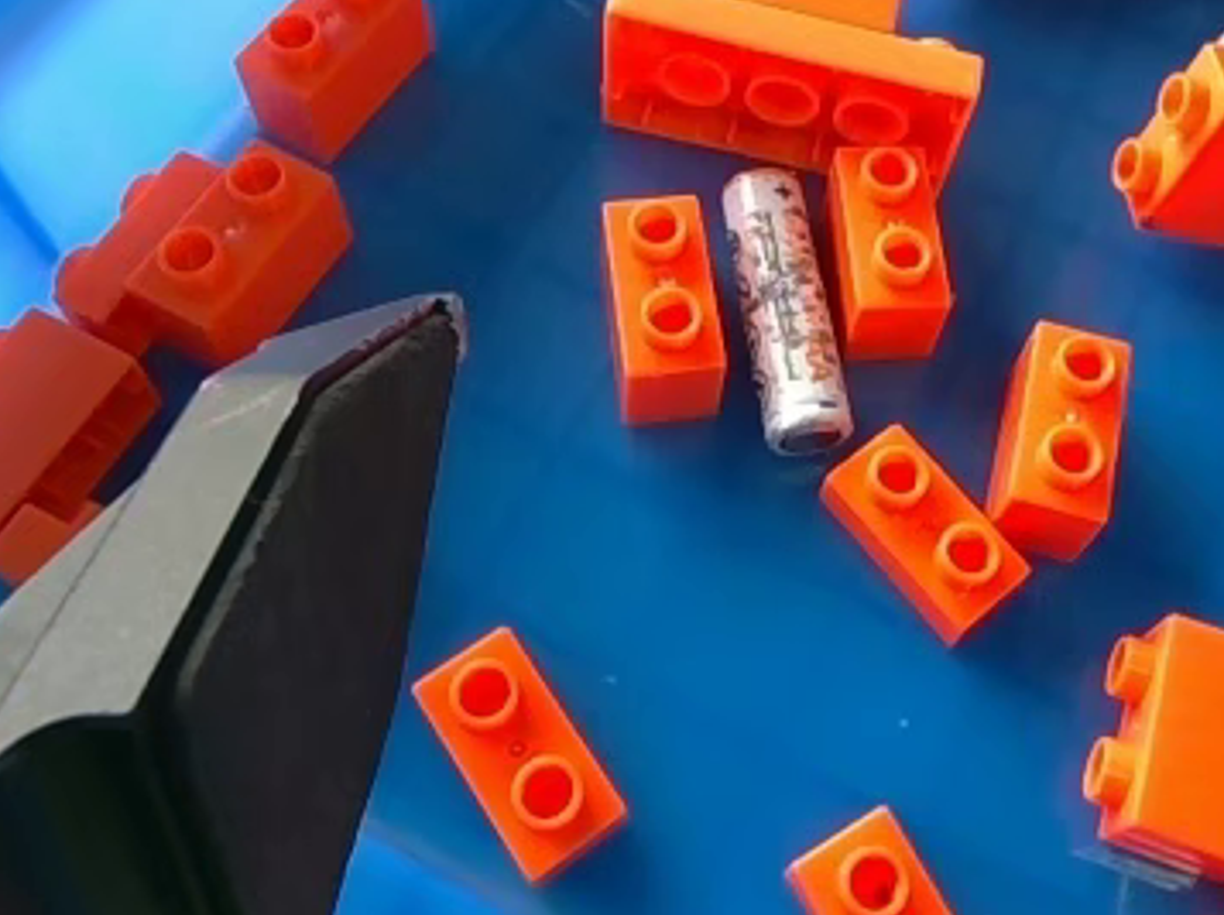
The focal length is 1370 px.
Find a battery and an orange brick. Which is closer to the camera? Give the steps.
Battery: pixel (762, 203), depth ≈ 21.1 cm
Orange brick: pixel (550, 800), depth ≈ 16.6 cm
Comparison: 16.6 < 21.1
Closer: orange brick
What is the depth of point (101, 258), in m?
0.187
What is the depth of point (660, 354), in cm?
19.1
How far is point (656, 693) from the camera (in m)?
0.183
